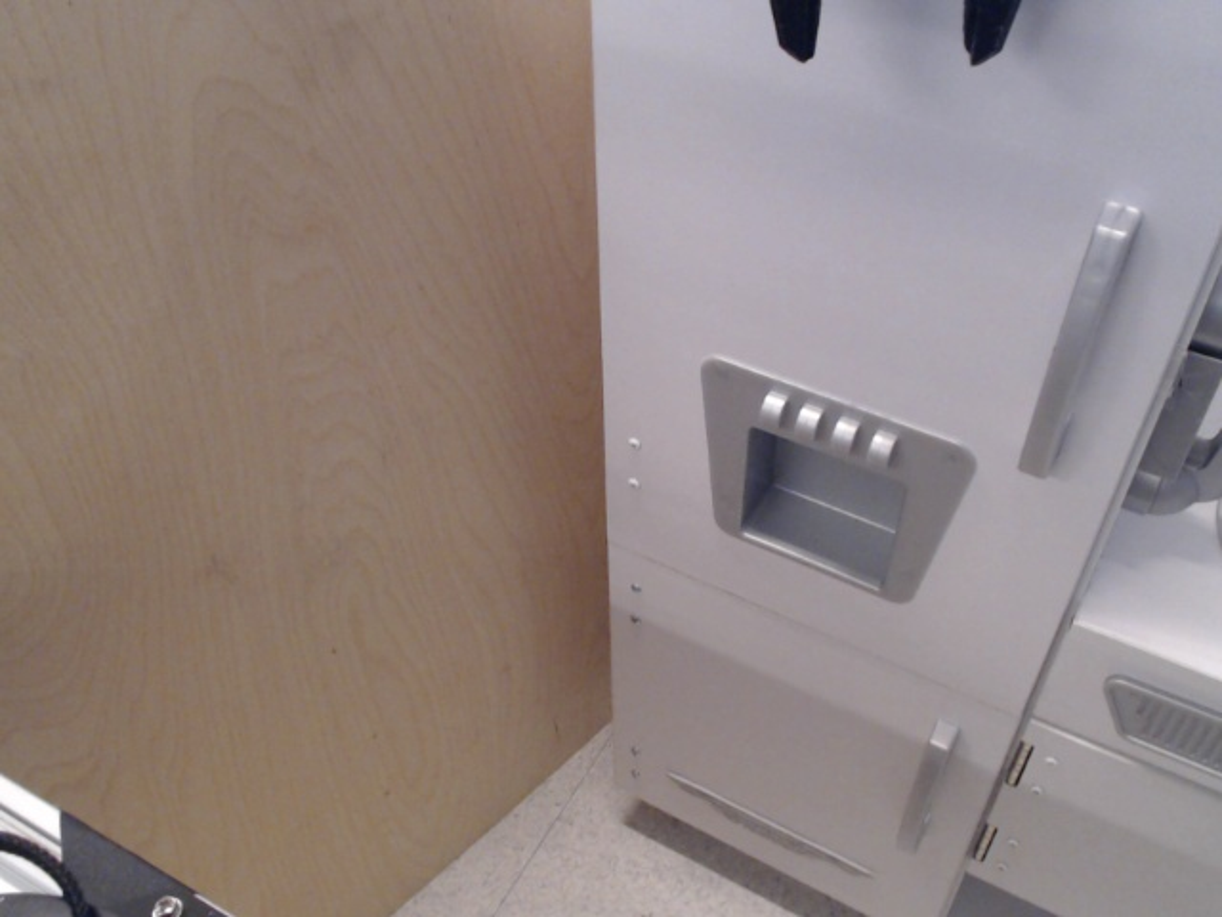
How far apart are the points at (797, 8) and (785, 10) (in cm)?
0.4
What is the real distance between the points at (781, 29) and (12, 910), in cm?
32.3
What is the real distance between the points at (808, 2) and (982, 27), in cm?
5.4
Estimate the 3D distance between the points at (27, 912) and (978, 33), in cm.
35.1
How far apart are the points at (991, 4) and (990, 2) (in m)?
0.001
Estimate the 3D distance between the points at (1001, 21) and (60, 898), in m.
0.349
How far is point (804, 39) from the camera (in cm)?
37.1
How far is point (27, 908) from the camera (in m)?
0.258
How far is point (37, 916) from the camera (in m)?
0.257
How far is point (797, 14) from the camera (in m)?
0.365
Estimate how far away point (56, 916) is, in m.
0.256
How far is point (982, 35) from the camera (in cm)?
36.0
